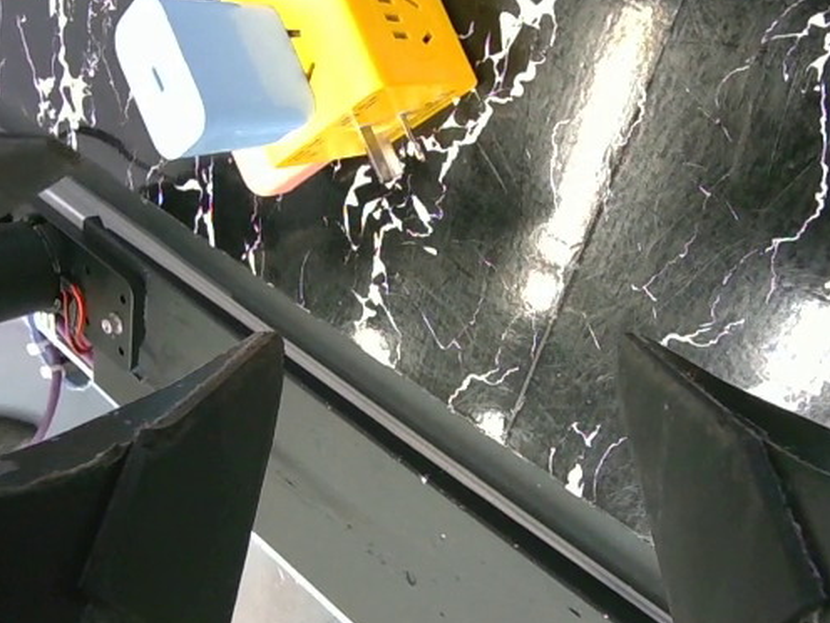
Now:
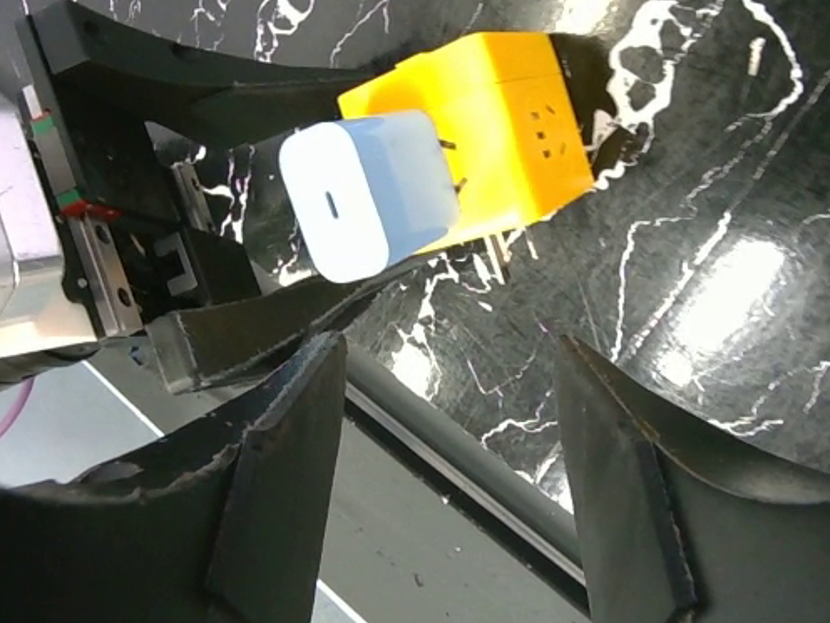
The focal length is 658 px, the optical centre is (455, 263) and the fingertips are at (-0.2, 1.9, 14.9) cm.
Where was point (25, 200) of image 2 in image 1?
out of view
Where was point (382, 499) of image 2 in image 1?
[366, 490]
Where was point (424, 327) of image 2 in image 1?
[378, 286]
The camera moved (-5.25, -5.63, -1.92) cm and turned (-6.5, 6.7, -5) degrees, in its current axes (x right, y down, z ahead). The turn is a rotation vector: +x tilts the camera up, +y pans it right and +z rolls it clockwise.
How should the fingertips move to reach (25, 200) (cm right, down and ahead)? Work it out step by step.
Match in image 1: out of view, so can't triangulate
Estimated depth: about 13.6 cm
Right of the camera = (x - centre x) * depth / focal length = (25 - 455) * 13.6 / 658 = -8.9 cm
Down from the camera = (y - centre y) * depth / focal length = (200 - 263) * 13.6 / 658 = -1.3 cm
Offset = (right, down, depth) - fingertips = (-8.9, -1.3, 13.6) - (-0.2, 1.9, 14.9) = (-8.7, -3.2, -1.3) cm
Would closing now pinch that exact spot? no
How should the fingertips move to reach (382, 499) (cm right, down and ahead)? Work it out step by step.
Match in image 1: (366, 490)
Lens distortion: small
With the camera's turn undone = (366, 490) rotated by (6.5, -6.7, 5) degrees = (274, 402)
Parallax in x = 274 - 382 = -108 px
Pixels from centre = 274 - 455 = -181 px
Depth = (focal length * move right - pixels from centre * move ahead) / parallax = (658 * (-5.25) - (-181) * (-1.92)) / (-108) = (-3454.5 - 347.52) / (-108) = -3802.02 / (-108) = 35.2 cm
Right of the camera = (x - centre x) * depth / focal length = (382 - 455) * 35.2 / 658 = -3.9 cm
Down from the camera = (y - centre y) * depth / focal length = (499 - 263) * 35.2 / 658 = 12.6 cm
Offset = (right, down, depth) - fingertips = (-3.9, 12.6, 35.2) - (-0.2, 1.9, 14.9) = (-3.7, 10.7, 20.3) cm
Would closing now pinch that exact spot? no
